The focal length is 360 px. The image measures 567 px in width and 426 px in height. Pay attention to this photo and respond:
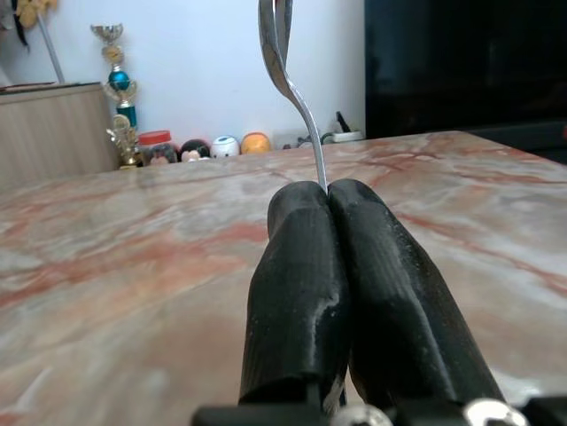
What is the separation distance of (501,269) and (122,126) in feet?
3.768

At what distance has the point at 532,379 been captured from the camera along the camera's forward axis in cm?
17.7

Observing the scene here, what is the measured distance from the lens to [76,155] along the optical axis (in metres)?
0.968

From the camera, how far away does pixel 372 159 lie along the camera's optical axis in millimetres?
579

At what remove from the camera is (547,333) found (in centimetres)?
20.2

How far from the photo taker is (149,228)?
41.1cm

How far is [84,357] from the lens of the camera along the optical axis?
0.746 feet

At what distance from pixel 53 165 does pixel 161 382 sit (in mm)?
856

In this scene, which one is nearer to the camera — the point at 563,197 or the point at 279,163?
the point at 563,197

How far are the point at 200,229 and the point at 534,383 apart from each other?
312mm

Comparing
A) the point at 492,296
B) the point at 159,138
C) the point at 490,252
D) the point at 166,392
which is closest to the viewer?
the point at 166,392

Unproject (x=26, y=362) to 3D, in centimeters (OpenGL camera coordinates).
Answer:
(-16.6, -9.8, -22.9)

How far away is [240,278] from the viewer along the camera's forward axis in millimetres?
293

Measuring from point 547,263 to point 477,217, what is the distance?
87 millimetres

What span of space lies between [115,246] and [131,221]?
0.214 feet

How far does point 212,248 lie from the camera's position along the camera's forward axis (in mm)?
349

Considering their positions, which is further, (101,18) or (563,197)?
(101,18)

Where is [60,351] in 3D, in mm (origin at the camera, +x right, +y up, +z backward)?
(-148, -93, -235)

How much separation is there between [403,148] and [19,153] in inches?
31.53

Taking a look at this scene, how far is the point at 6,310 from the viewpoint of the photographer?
287 mm

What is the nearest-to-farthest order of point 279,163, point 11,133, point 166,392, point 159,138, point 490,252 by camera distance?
1. point 166,392
2. point 490,252
3. point 279,163
4. point 11,133
5. point 159,138

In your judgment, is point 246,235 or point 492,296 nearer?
point 492,296

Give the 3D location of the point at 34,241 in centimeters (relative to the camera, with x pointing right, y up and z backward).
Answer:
(-29.0, -3.7, -41.3)
